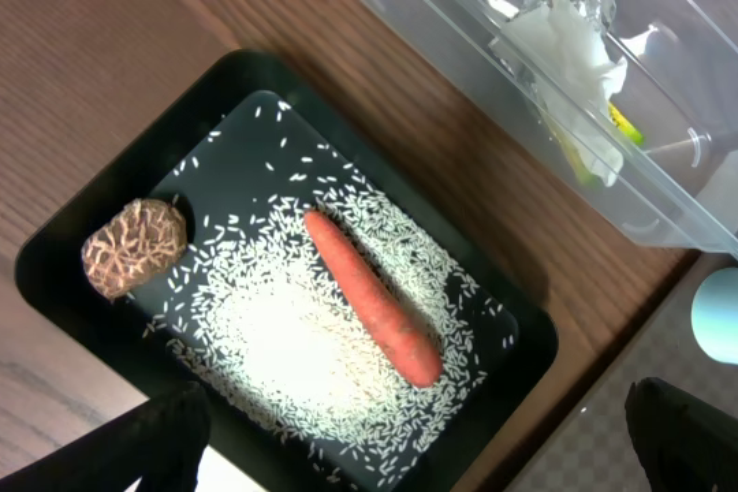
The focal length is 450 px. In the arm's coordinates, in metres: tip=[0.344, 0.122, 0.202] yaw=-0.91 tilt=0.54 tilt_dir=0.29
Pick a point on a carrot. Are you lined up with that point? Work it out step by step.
Carrot: at (406, 346)
Spot straight below the gripper: (352, 311)
Gap right in the image ≈ 0.033 m
Gap up in the image ≈ -0.021 m
Image right, in the arm's axes = (cos(yaw), sin(yaw)) = (cos(-0.91), sin(-0.91)) = (0.614, -0.790)
Image up, in the arm's axes = (-sin(yaw), cos(yaw)) = (0.790, 0.614)
Move = gap right * image right + gap up * image up = 0.033 * (0.614, -0.790) + (-0.021) * (0.790, 0.614) = (0.004, -0.039) m
Goal = tip + move = (0.344, 0.122) + (0.004, -0.039) = (0.348, 0.083) m
Distance to move = sqrt(0.004^2 + (-0.039)^2) = 0.039 m
Lined up (within 0.02 m)? 0.039 >= 0.02, so no
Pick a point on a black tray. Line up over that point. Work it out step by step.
Black tray: at (105, 325)
Spot straight below the gripper: (352, 311)
Gap right in the image ≈ -0.147 m
Gap up in the image ≈ -0.008 m
Image right, in the arm's axes = (cos(yaw), sin(yaw)) = (cos(-0.91), sin(-0.91)) = (0.614, -0.790)
Image up, in the arm's axes = (-sin(yaw), cos(yaw)) = (0.790, 0.614)
Move = gap right * image right + gap up * image up = -0.147 * (0.614, -0.790) + (-0.008) * (0.790, 0.614) = (-0.097, 0.111) m
Goal = tip + move = (0.344, 0.122) + (-0.097, 0.111) = (0.247, 0.233) m
Distance to move = sqrt((-0.097)^2 + 0.111^2) = 0.147 m
Lined up before moving (within 0.02 m)? 0.147 >= 0.02, so no
